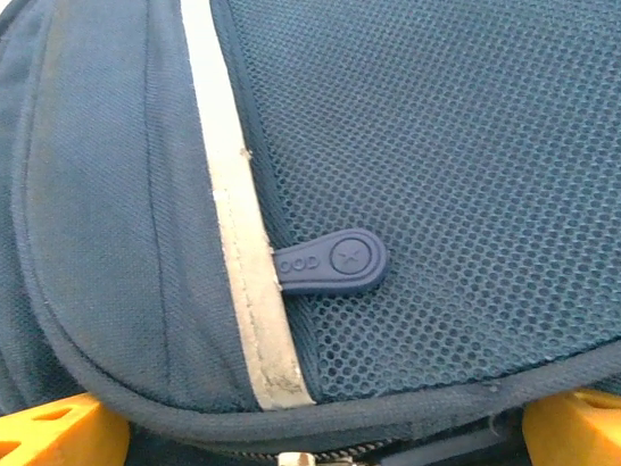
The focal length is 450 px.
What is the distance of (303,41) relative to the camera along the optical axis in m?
0.109

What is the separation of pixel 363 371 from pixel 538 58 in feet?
0.244

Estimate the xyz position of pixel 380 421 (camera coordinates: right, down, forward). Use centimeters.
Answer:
(1.2, 3.2, 7.3)

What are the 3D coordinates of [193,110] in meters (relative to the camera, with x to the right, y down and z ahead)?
(-0.026, -0.027, 0.100)

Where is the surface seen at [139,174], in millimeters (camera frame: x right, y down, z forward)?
(-39, -13, 103)

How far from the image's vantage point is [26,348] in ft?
0.333

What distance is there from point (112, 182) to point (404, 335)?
0.074 m

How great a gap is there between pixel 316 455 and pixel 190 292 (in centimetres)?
4.0

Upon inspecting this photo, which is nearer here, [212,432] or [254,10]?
[212,432]

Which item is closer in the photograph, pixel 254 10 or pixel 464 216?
pixel 464 216

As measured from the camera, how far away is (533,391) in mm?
71

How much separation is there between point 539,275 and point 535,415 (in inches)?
1.26

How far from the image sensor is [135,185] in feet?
0.336

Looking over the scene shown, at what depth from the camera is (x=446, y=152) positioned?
0.090 m

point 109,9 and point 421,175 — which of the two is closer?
point 421,175

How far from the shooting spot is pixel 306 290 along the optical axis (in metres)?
0.082

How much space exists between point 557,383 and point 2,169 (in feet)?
0.454

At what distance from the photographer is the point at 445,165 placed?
0.292ft

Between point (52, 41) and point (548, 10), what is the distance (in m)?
0.131

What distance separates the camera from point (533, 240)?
0.079m

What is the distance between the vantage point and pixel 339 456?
0.081m
